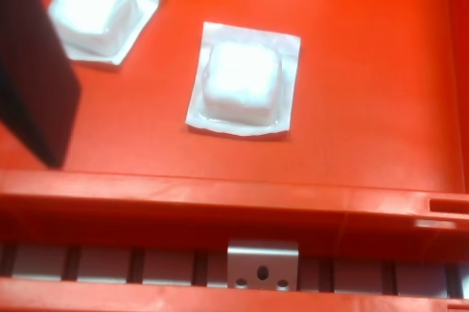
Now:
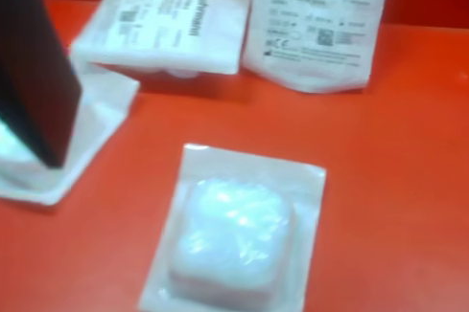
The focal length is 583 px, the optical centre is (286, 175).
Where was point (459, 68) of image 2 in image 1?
out of view
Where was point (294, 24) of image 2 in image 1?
out of view
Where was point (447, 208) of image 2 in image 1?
[382, 60]
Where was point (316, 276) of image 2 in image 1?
[297, 104]
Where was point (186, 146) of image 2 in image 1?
[205, 24]
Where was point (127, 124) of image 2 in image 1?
[159, 13]
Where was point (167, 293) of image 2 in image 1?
[203, 116]
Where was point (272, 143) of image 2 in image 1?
[263, 22]
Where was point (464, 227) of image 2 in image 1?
[393, 71]
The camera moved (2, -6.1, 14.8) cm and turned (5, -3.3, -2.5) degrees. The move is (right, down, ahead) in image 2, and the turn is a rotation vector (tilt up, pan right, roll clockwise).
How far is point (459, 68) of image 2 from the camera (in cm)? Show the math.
Match in image 1: out of view, so can't triangulate
Depth by eye ≈ 34.0 cm
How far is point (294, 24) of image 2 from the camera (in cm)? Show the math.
Match in image 1: out of view, so can't triangulate
Depth by eye ≈ 31.6 cm
